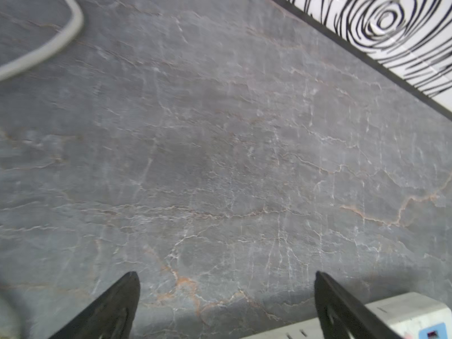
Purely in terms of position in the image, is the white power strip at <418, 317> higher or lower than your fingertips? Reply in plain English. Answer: The white power strip at <418, 317> is lower in the image.
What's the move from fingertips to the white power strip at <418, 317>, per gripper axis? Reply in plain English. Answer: In the tool frame, the white power strip at <418, 317> is offset from the fingertips by 6.8 inches to the right, 3.9 inches down and 1.4 inches forward.
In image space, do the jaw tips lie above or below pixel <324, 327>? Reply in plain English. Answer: In the picture, the jaw tips are above pixel <324, 327>.
